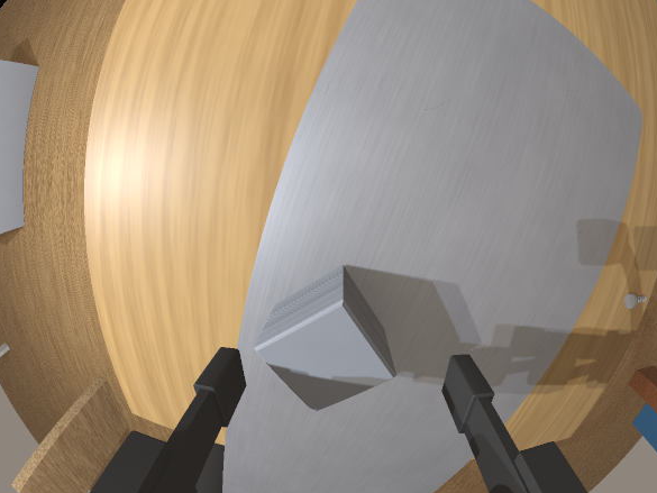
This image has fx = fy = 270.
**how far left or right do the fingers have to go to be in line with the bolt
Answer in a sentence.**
Compared with the fingertips, the bolt sits off to the side by 27 cm right.

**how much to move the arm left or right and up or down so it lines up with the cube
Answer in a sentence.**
The gripper is lined up with the cube once it moves 1 cm left and 2 cm up.

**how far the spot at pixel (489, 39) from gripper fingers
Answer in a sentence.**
The separation between the fingertips and the spot at pixel (489, 39) measures 20 cm.

